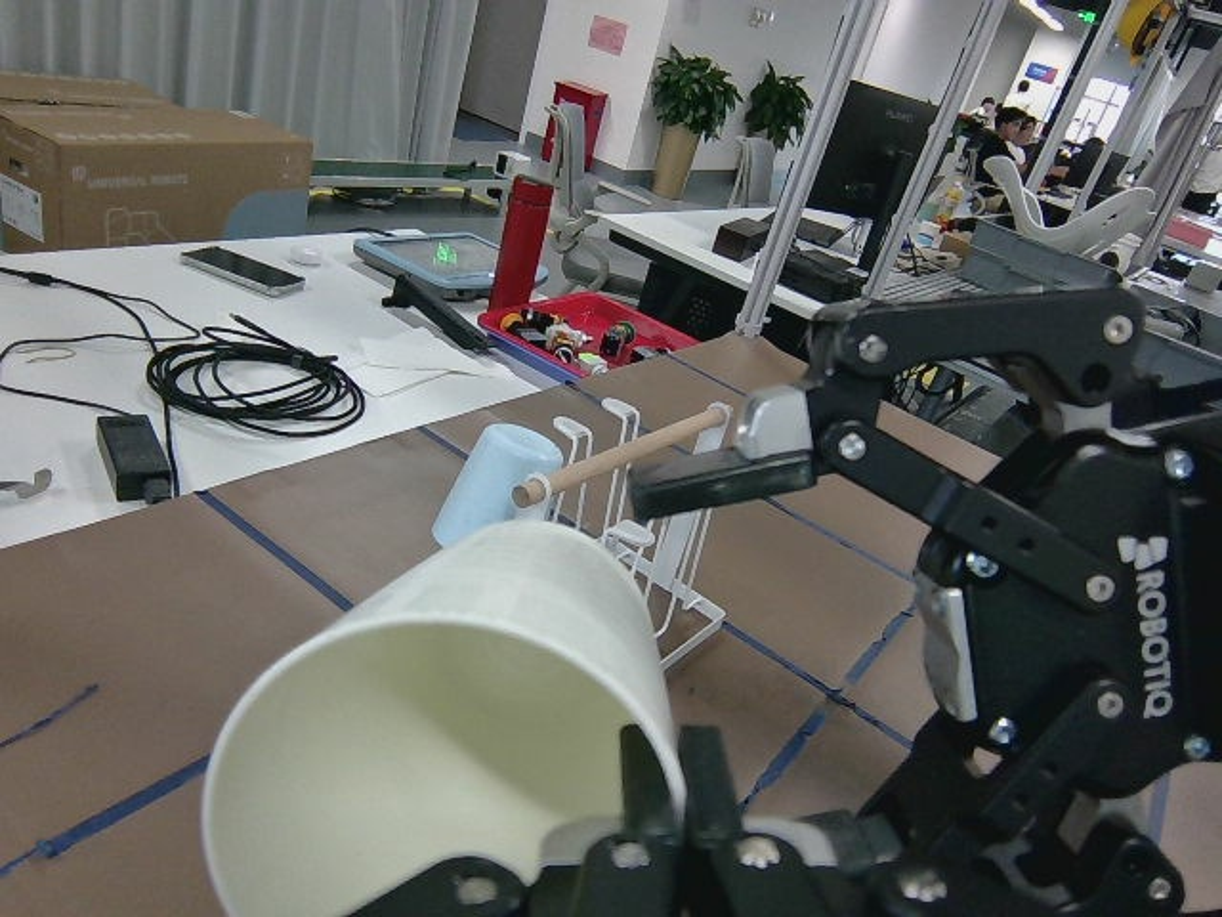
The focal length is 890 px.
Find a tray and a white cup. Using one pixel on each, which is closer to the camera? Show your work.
Tray: at (587, 314), depth ≈ 148.6 cm
White cup: at (443, 726), depth ≈ 19.7 cm
Compare the depths: 19.7 < 148.6
Answer: white cup
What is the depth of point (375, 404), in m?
1.065
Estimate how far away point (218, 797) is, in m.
0.139
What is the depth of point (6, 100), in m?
2.619
